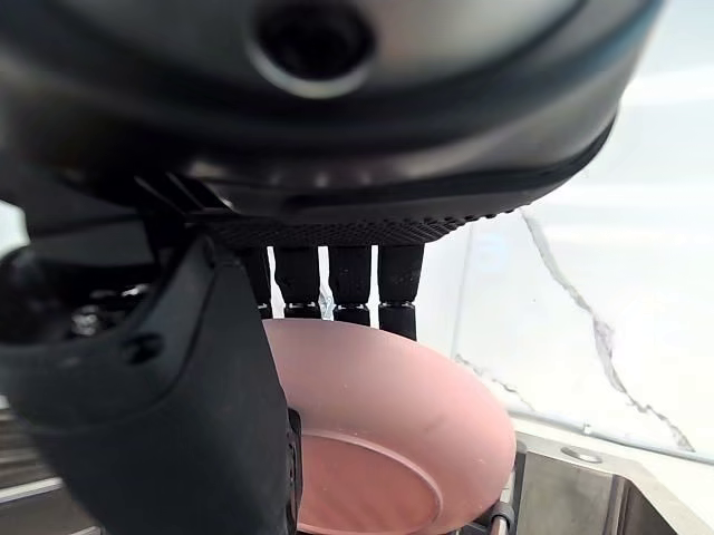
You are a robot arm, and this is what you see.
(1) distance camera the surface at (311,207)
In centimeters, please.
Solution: 6.0 cm.
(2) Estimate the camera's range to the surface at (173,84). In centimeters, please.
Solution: 4.2 cm.
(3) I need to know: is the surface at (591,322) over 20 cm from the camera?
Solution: Yep.
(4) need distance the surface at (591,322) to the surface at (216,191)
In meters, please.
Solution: 0.460 m.
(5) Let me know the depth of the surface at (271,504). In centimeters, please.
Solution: 6.8 cm.
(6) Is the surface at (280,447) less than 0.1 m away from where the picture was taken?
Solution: Yep.
